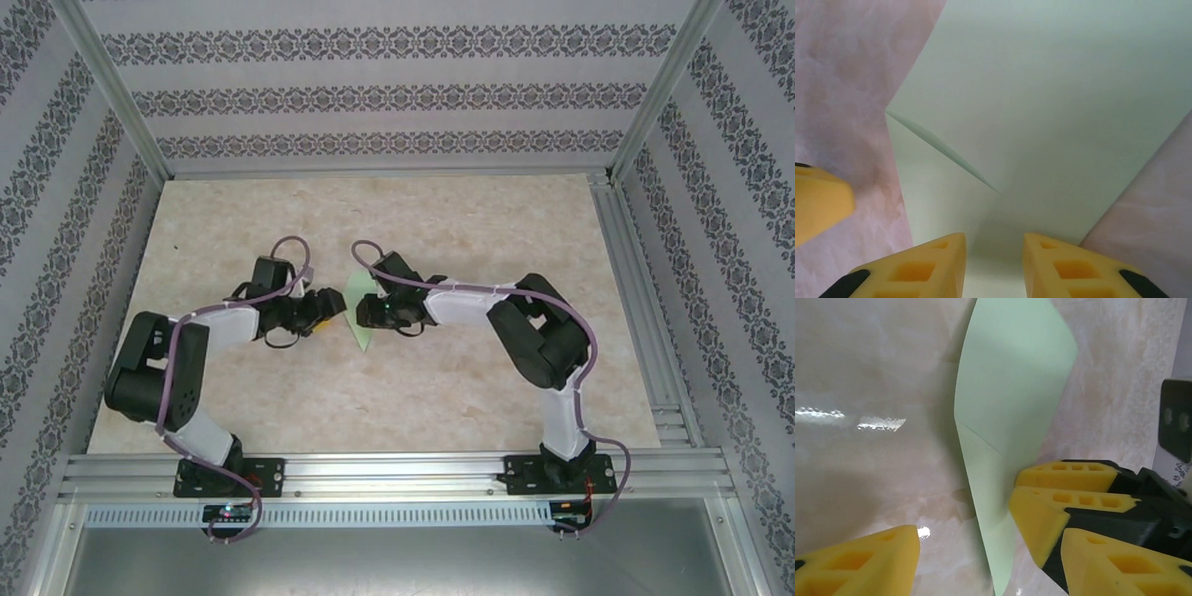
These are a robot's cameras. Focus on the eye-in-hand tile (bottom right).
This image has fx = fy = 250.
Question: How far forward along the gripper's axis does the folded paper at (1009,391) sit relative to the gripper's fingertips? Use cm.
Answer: 7.7 cm

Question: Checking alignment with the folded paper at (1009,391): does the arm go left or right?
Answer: right

